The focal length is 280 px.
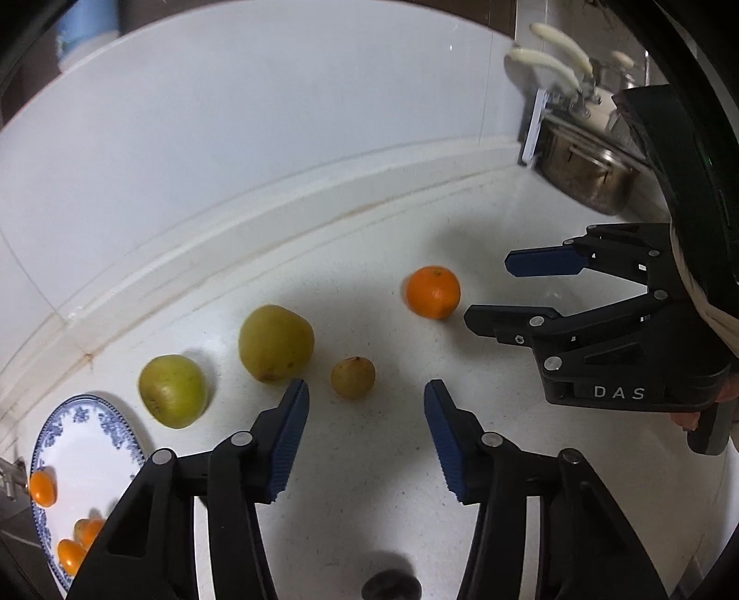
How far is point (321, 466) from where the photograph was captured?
0.477 feet

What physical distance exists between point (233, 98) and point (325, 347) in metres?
0.210

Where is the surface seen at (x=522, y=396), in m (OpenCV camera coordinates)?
(0.108, 0.057, 0.168)

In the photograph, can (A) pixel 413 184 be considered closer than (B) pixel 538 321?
No

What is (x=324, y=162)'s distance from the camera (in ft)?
0.823

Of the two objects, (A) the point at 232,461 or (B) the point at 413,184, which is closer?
(A) the point at 232,461

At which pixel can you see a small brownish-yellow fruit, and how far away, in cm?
(352,377), 15.9 cm

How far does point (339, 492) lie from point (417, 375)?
90 mm

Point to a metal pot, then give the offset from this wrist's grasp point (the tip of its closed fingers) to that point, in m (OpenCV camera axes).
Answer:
[587, 171], offset (0.352, -0.260, 0.174)

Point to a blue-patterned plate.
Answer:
(93,443)

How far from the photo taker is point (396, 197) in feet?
1.042

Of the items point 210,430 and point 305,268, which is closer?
point 210,430

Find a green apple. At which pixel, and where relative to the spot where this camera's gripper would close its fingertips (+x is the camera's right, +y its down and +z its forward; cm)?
(173, 390), offset (-11.1, 1.0, 0.2)

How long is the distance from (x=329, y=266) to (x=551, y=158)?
430 mm

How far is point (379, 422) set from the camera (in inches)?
6.41

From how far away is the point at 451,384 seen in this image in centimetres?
17.7

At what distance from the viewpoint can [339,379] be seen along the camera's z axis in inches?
6.30

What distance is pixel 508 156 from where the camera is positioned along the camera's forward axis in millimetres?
393

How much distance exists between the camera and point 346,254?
25.9cm

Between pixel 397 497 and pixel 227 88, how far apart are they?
30.1cm

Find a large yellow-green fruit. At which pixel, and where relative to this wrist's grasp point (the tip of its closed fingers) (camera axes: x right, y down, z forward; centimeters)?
[276, 343], offset (-5.0, -1.8, 2.2)

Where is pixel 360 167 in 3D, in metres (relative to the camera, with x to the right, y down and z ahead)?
(-0.005, -0.154, 0.273)
